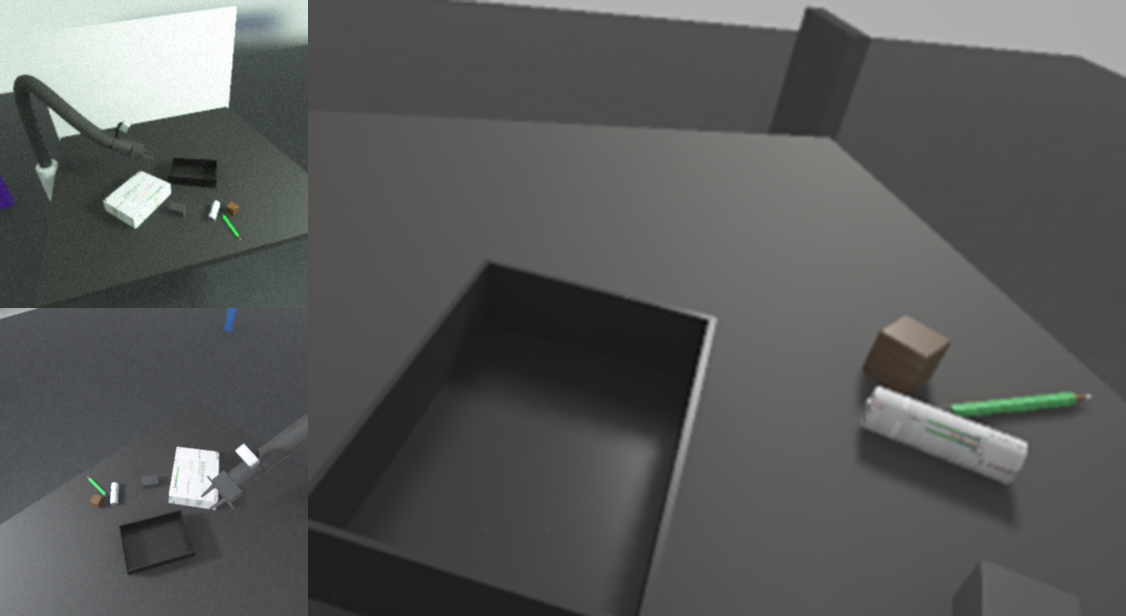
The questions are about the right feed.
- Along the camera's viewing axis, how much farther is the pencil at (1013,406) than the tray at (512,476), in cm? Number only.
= 12.8
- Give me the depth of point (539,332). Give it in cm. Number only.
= 36.7
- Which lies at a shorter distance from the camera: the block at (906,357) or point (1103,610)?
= point (1103,610)
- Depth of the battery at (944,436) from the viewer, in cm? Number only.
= 36.2
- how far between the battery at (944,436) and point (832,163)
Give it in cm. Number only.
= 37.2
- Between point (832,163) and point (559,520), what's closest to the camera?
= point (559,520)
